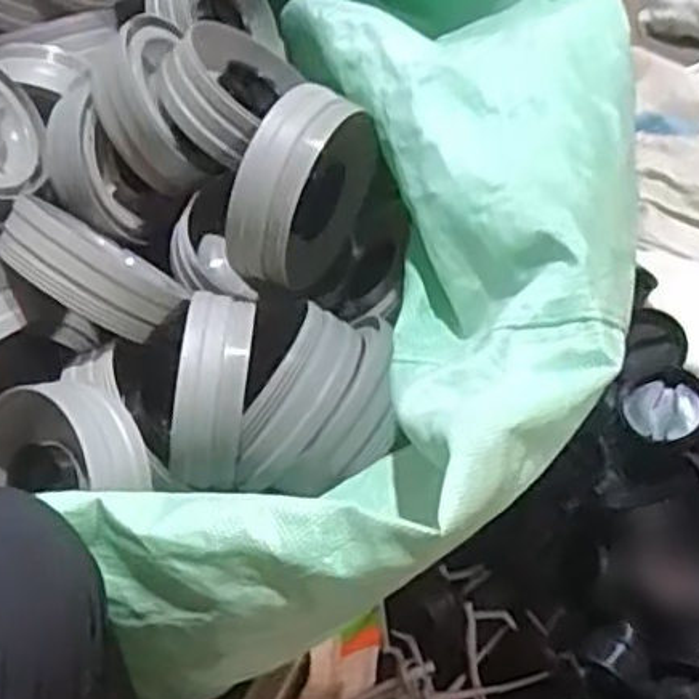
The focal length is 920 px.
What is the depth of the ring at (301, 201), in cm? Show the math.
Edges: (326, 87), (252, 280)
True size ≈ 17.3 cm
Apparent size = √((326 − 252)² + (280 − 87)²) = 207 px
Distance = focal length × true size / apparent size = 920 × 17.3 / 207 = 76.9 cm
